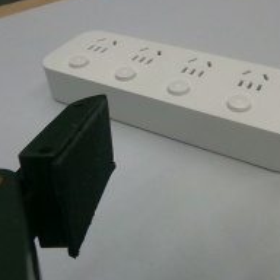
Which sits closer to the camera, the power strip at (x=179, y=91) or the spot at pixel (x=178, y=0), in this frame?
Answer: power strip at (x=179, y=91)
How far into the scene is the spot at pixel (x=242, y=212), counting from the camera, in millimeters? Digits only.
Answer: 171
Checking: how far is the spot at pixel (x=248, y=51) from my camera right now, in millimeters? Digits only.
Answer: 294
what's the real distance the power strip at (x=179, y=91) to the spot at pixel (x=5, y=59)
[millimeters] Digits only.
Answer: 209
